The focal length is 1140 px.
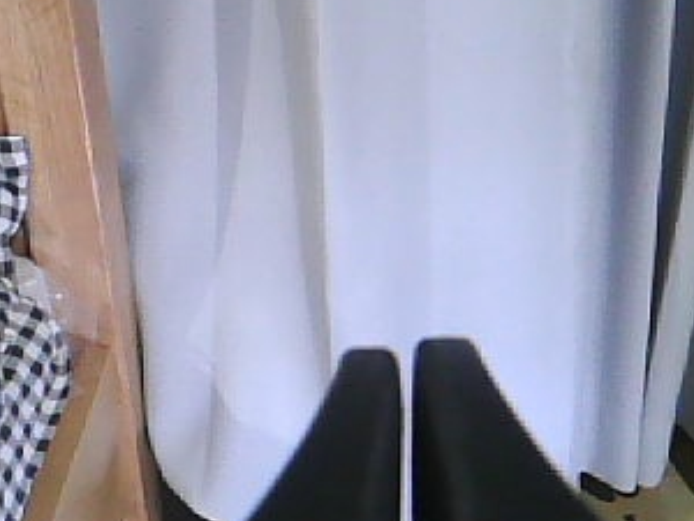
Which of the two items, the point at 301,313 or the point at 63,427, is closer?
the point at 63,427

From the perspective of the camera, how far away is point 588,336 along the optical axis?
1072 mm

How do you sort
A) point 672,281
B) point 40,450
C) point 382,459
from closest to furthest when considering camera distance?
point 382,459 → point 40,450 → point 672,281

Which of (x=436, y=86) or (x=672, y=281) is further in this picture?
(x=672, y=281)

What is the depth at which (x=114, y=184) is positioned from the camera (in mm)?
936

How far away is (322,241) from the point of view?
959mm

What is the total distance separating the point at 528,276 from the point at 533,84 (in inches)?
7.12

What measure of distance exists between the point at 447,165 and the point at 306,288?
0.535ft

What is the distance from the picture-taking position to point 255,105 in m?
0.960

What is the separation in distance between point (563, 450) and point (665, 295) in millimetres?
203

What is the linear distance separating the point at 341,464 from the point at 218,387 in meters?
0.970

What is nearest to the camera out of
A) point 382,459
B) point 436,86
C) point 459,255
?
point 382,459

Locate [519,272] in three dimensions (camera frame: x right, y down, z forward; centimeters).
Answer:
(15.3, 1.0, 101.5)

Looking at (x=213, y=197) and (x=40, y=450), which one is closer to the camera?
(x=40, y=450)

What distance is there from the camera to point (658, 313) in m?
1.201

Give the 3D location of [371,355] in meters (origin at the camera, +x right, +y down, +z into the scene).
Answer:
(0.003, 0.009, 0.116)

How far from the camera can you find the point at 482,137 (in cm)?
95.8

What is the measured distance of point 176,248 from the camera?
1.015 m

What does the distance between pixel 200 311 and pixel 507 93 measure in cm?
33.5

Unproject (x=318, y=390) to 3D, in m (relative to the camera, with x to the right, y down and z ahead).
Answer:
(-0.024, 0.115, 1.044)

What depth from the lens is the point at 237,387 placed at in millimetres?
1050

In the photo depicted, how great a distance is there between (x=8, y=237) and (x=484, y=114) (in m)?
0.389

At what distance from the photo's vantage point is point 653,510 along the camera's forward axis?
1368mm
